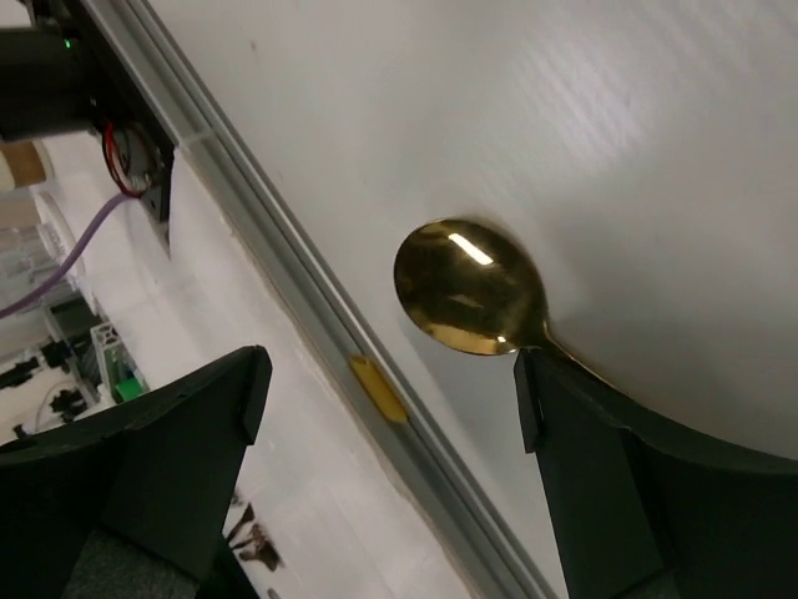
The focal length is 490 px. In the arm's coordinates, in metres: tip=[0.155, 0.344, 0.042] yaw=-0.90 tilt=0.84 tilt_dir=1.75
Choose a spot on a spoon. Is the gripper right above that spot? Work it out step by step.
Spoon: at (469, 287)
Spot straight below the gripper: (433, 334)
Error right in the image ≈ 0.011 m
Error up in the image ≈ 0.021 m
Image right, in the arm's axes = (cos(yaw), sin(yaw)) = (cos(-0.90), sin(-0.90)) = (0.622, -0.783)
Image up, in the arm's axes = (-sin(yaw), cos(yaw)) = (0.783, 0.622)
Move = error right × image right + error up × image up = 0.011 × (0.622, -0.783) + 0.021 × (0.783, 0.622) = (0.023, 0.004) m
New position = tip + move = (0.155, 0.344) + (0.023, 0.004) = (0.178, 0.348) m
Length of the move = √(0.023² + 0.004²) = 0.023 m
Lined up (within 0.02 m)? 0.023 ≥ 0.02, so no
